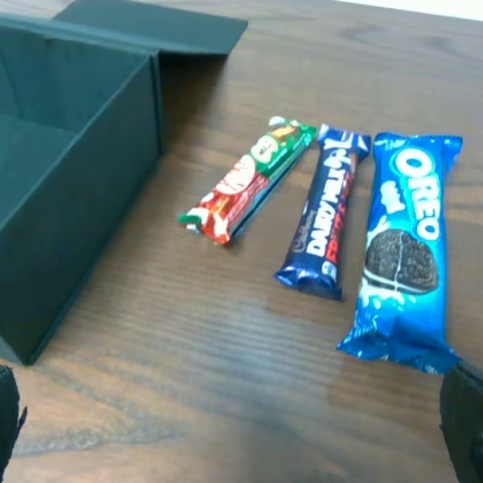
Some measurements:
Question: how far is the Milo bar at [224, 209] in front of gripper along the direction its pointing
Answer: 175 mm

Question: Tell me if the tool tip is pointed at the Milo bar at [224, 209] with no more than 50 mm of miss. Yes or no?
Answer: Yes

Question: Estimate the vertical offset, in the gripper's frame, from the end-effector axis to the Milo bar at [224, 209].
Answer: Down 22 mm

